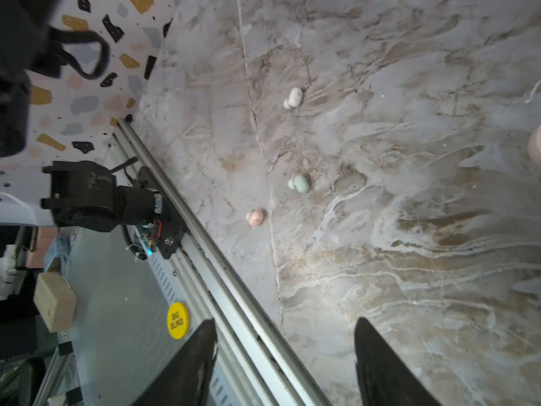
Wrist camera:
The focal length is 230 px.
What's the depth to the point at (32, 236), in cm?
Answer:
75.2 centimetres from the camera.
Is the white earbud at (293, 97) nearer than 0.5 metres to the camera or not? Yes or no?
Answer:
yes
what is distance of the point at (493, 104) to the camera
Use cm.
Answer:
The depth is 17.3 centimetres.
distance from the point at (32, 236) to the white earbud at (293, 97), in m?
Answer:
Roughly 0.923 metres in a straight line.
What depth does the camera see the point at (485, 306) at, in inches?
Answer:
The camera is 6.4 inches from the point at (485, 306).
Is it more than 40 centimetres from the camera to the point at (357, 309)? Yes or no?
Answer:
no
